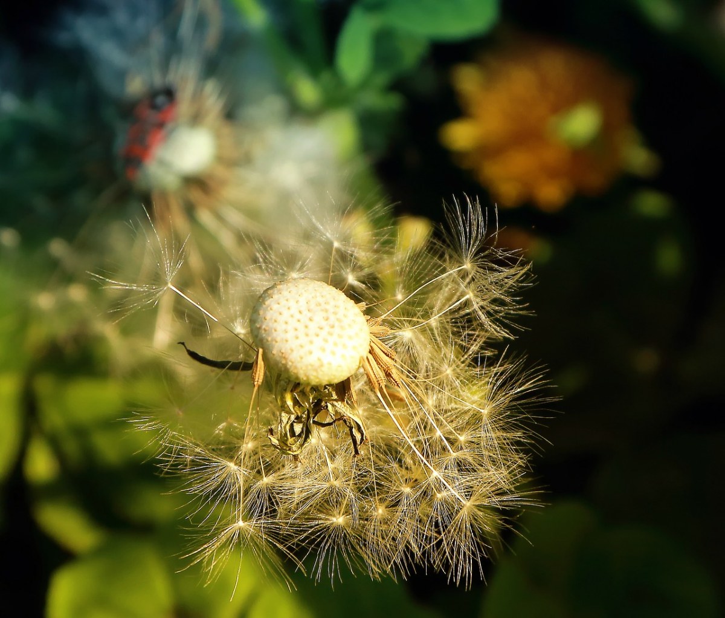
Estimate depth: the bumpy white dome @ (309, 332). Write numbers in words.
Four inches.
